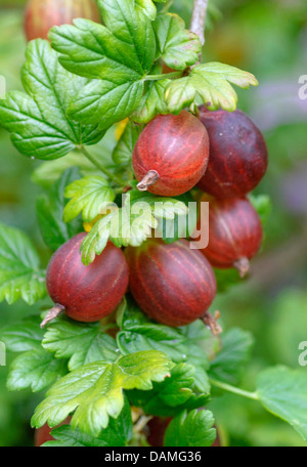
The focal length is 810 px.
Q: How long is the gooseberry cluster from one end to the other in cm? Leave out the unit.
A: 6
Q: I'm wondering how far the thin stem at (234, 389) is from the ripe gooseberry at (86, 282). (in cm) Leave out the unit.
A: 6
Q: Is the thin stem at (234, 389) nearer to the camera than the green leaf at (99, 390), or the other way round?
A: green leaf
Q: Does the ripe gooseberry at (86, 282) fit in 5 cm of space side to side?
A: Yes.
